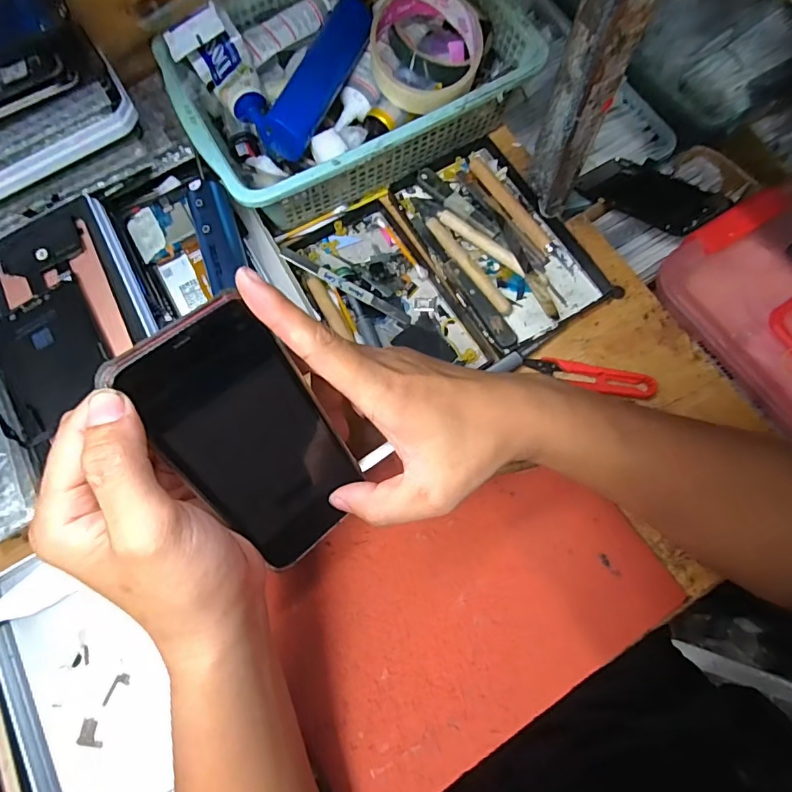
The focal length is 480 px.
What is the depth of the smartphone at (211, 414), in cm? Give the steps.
Edge pixels: (158, 331), (338, 523)
True size across the line of sight ≈ 13.8 cm
Apparent size = √((338 − 158)² + (523 − 331)²) = 263 px
Distance = focal length × true size ÷ apparent size = 480 × 13.8 ÷ 263 = 25.2 cm
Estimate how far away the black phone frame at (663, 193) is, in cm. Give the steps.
Edge pixels: (575, 186), (733, 203)
True size across the line of sight ≈ 16.3 cm
Apparent size = √((733 − 575)² + (203 − 186)²) = 159 px
Distance = focal length × true size ÷ apparent size = 480 × 16.3 ÷ 159 = 49.2 cm
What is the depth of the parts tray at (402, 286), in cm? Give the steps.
Edge pixels: (365, 199), (483, 367)
True size across the line of sight ≈ 16.3 cm
Apparent size = √((483 − 365)² + (367 − 199)²) = 205 px
Distance = focal length × true size ÷ apparent size = 480 × 16.3 ÷ 205 = 38.2 cm
